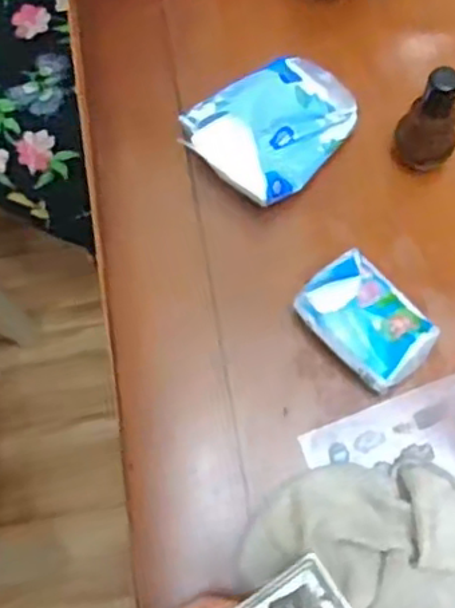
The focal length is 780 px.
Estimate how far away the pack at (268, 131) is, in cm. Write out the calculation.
Endpoints: (323, 69), (221, 179)
Physical size ≈ 10.1 cm
Size in pixels = sqrt((323 - 221)^2 + (179 - 69)^2) = 150 px
Distance = focal length * physical size / size in pixels = 780 * 10.1 / 150 = 52.5 cm
